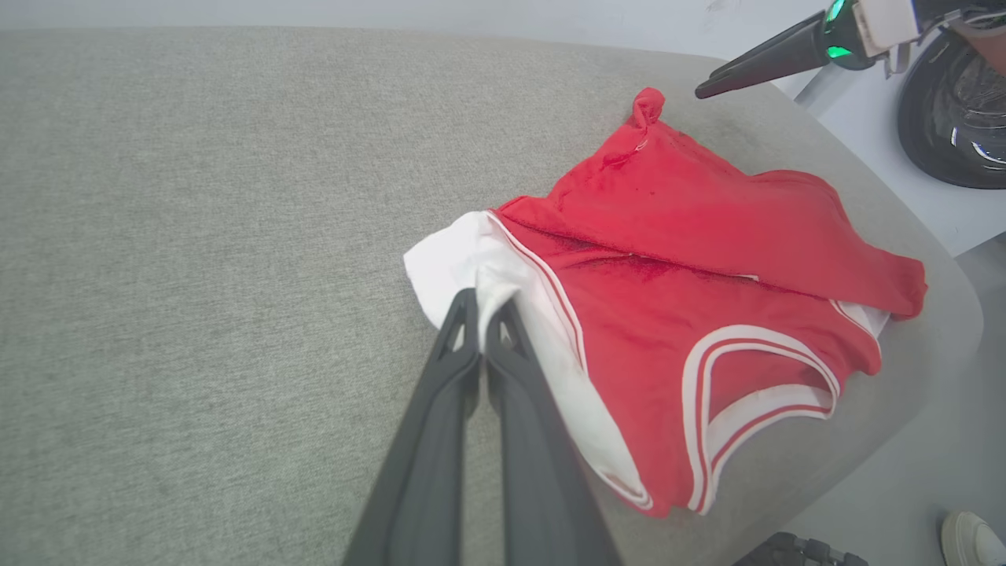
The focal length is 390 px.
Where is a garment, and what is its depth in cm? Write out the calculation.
Location: (682, 268)
Edge pixels: (557, 182), (809, 416)
Apparent size = √((809 - 557)² + (416 - 182)²) = 344 px
Physical size ≈ 23.5 cm
Distance from the camera = focal length · physical size / apparent size = 390 · 23.5 / 344 = 26.6 cm
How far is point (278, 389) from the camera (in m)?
0.176
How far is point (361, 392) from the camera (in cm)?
18.4
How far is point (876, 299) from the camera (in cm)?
30.8
